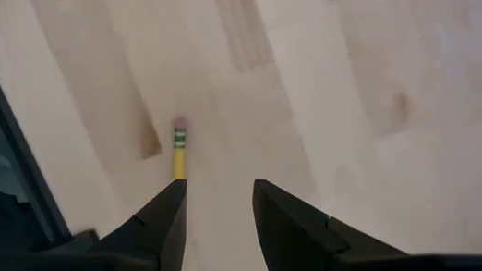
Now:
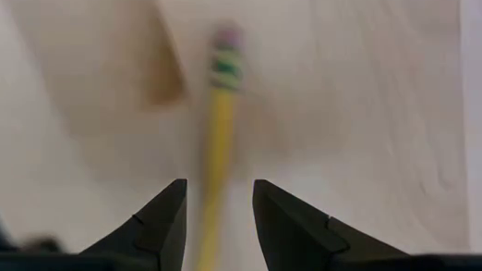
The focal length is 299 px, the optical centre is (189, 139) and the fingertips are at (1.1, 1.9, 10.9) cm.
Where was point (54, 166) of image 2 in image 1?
[95, 190]
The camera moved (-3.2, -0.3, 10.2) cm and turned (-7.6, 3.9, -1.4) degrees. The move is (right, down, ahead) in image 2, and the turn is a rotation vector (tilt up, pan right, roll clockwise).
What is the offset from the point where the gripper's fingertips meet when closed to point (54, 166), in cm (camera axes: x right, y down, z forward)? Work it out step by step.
Match in image 1: (95, 190)
Lens distortion: small
With the camera's turn undone = (95, 190) rotated by (7.6, -3.9, 1.4) degrees = (73, 148)
Shift in x = 73 - 54 = 19 px
Pixels from centre = 73 - 189 = -116 px
Depth = (focal length · move right - pixels from centre · move ahead) / shift = (299 · (-3.2) - (-116) · 10.2) / 19 = (-956.8 - (-1183.2)) / 19 = 226.4 / 19 = 11.9 cm
Right of the camera = (x - centre x) · depth / focal length = (54 - 189) · 11.9 / 299 = -5.4 cm
Down from the camera = (y - centre y) · depth / focal length = (166 - 139) · 11.9 / 299 = 1.1 cm
From the fingertips = (right, down, depth) - fingertips = (-5.4, 1.1, 11.9) - (1.1, 1.9, 10.9) = (-6.5, -0.8, 1.0) cm
Between the fingers? no
